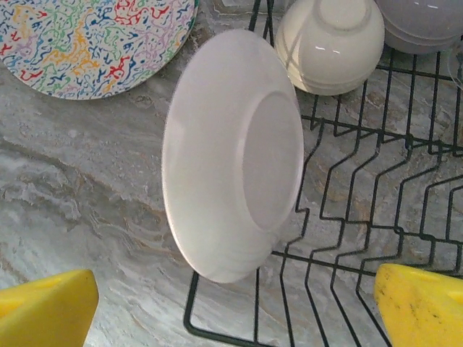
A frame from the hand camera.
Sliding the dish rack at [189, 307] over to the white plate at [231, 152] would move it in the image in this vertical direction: up.
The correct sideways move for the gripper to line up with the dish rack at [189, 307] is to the left.
